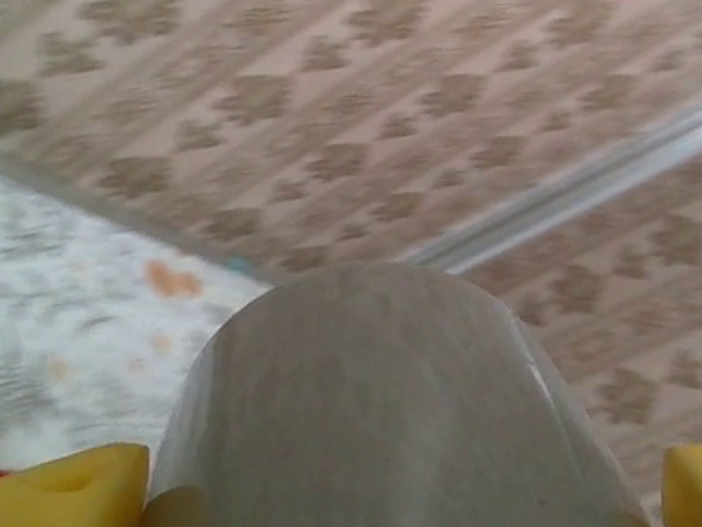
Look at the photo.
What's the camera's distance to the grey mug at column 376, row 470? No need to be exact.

Estimated at 3in.

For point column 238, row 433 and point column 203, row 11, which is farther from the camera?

Point column 203, row 11, it's more distant.

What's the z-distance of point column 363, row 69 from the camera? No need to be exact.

Estimated at 24in.

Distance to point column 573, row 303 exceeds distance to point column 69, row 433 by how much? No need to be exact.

Close to 15in.

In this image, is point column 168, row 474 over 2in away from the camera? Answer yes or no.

yes

